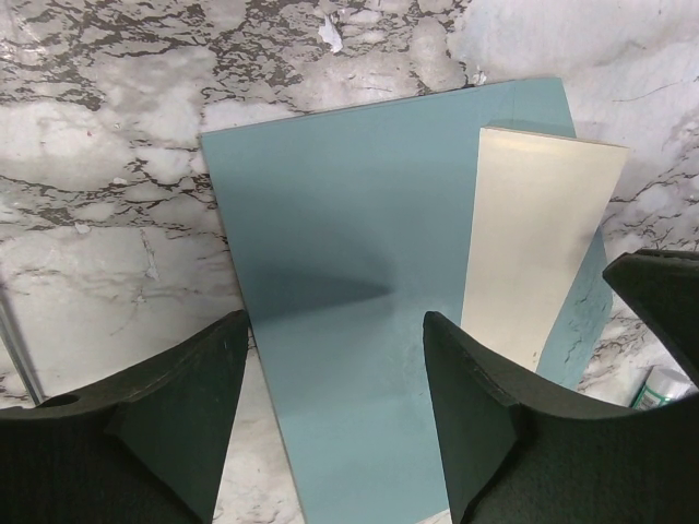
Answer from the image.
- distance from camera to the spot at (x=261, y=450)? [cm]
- 18.1 centimetres
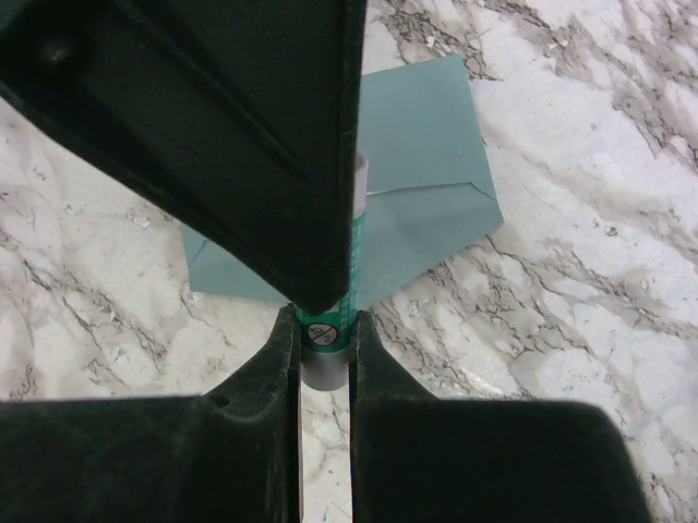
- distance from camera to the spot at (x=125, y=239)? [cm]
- 30.6 centimetres
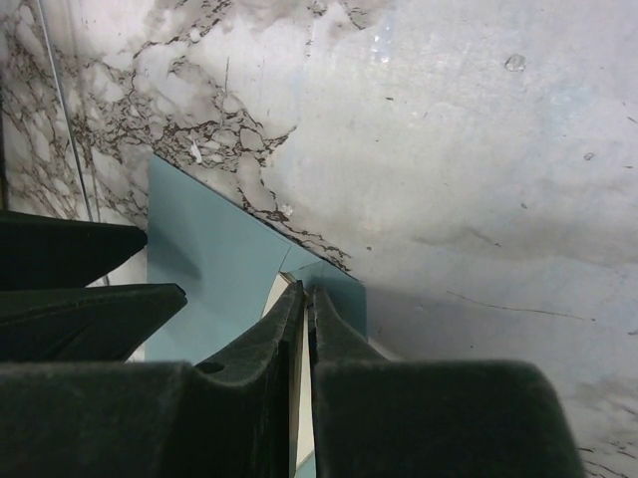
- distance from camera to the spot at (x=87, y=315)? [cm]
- 14.8 centimetres
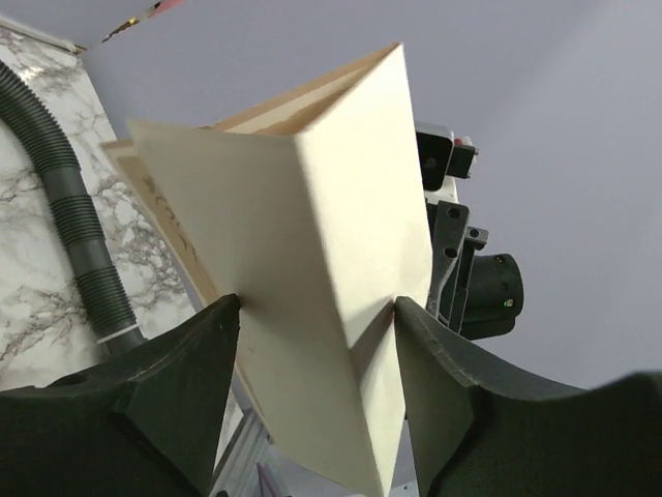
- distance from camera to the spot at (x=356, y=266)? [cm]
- 12.5 centimetres
